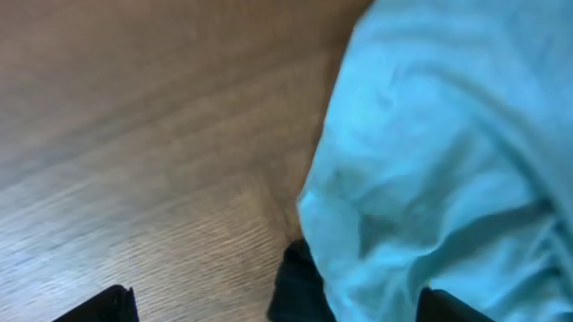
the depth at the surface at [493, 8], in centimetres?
Around 18.4 centimetres.

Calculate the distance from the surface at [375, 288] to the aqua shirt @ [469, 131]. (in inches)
Around 3.4 inches.

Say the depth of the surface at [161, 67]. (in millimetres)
Around 194 millimetres.

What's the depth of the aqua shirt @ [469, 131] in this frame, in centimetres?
Around 18.4 centimetres.

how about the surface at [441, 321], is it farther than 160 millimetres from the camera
No.

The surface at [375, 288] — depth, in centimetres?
Around 16.7 centimetres.

